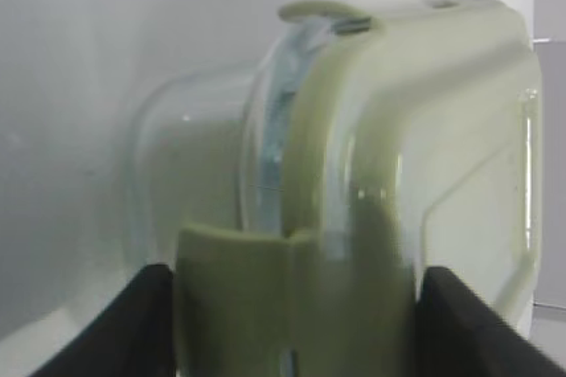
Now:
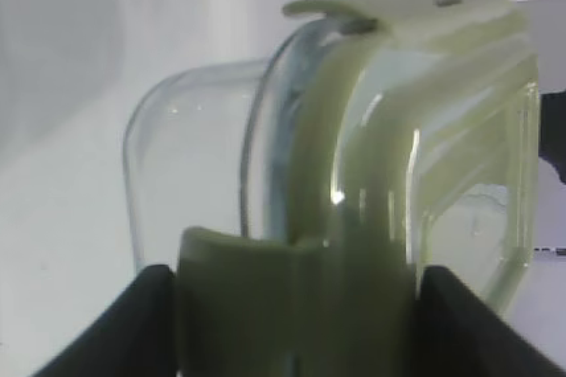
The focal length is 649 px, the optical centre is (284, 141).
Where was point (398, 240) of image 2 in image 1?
moved
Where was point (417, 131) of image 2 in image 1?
moved
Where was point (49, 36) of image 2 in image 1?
out of view
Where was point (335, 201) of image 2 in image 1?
moved
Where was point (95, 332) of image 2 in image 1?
on the gripper
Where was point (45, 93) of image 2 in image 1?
[164, 50]
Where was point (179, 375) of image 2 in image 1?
on the gripper
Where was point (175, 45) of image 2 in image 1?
hidden
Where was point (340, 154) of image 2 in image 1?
moved
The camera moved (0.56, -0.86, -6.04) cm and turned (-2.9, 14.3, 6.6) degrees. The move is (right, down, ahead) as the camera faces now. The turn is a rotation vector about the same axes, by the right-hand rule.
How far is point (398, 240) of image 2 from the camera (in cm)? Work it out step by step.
In image 1: it moved, so can't triangulate
Depth ≈ 10.2 cm
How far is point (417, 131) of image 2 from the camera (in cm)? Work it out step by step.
In image 1: it moved, so can't triangulate
Depth ≈ 11.1 cm
